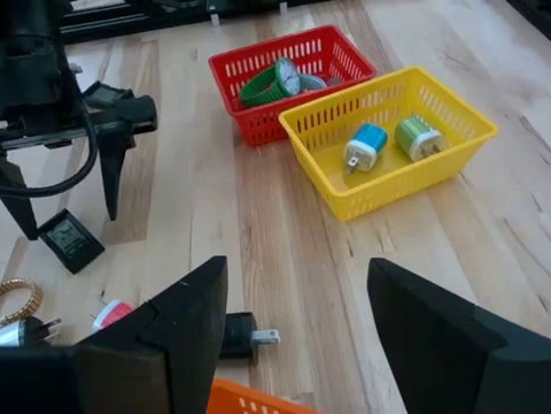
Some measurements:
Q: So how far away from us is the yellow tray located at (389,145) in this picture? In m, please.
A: Depth: 0.381 m.
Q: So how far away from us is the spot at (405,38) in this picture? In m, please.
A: Depth: 0.505 m.
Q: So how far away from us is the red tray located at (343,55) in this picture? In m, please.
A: Depth: 0.418 m.
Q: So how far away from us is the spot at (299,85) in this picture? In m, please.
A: Depth: 0.417 m.
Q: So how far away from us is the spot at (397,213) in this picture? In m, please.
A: Depth: 0.335 m.
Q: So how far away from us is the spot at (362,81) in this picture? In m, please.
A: Depth: 0.366 m.
